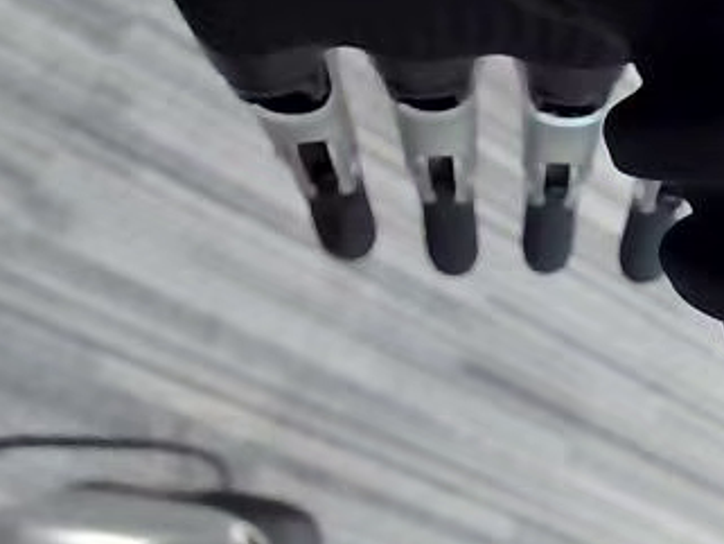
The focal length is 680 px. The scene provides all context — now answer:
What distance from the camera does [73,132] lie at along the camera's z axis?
60.0 cm

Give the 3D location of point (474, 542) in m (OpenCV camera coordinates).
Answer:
(0.101, 0.251, 0.593)

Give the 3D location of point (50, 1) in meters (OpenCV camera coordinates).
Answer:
(-0.224, -0.195, 0.613)

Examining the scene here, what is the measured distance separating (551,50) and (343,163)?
0.272 ft

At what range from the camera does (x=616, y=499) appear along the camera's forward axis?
0.61 meters

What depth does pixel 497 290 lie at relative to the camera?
2.034ft

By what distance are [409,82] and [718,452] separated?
659 millimetres

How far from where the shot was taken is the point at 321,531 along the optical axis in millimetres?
570

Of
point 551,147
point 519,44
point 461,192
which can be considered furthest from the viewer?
point 461,192

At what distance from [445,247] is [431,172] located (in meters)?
0.04

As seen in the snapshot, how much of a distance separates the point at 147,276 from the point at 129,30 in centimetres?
18.9

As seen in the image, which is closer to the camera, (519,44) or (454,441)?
(519,44)

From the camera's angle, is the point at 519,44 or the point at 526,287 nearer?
the point at 519,44

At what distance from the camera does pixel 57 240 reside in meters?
0.59

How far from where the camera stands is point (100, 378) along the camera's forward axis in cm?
57.2

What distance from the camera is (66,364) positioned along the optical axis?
57.2 cm

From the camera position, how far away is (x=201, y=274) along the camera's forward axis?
1.944ft

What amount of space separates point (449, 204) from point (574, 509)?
1.682 feet

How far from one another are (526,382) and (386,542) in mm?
196

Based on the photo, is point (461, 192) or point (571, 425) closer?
point (461, 192)

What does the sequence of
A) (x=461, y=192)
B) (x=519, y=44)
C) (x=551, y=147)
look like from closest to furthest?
1. (x=519, y=44)
2. (x=551, y=147)
3. (x=461, y=192)

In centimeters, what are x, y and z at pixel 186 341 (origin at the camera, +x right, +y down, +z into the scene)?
(-13.8, 5.9, 58.3)

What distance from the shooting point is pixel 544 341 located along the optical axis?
0.62 metres
